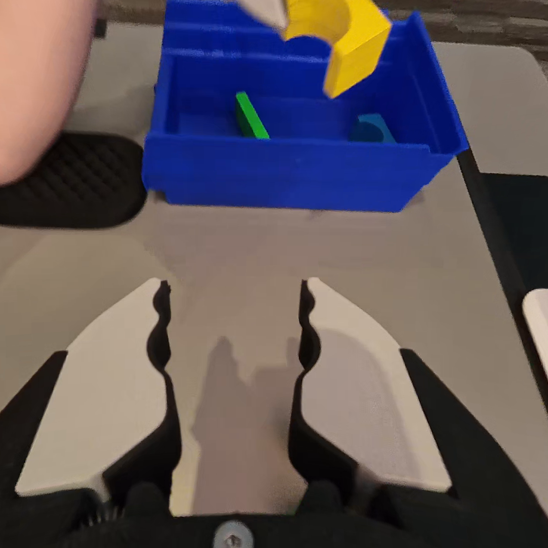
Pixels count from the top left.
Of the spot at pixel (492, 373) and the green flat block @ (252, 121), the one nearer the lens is the spot at pixel (492, 373).
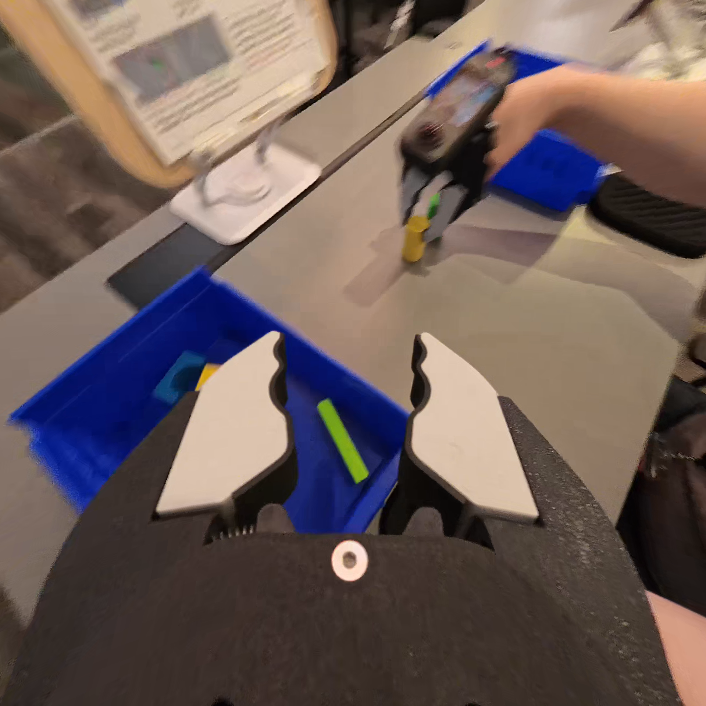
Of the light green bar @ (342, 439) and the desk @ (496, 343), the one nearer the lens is the light green bar.
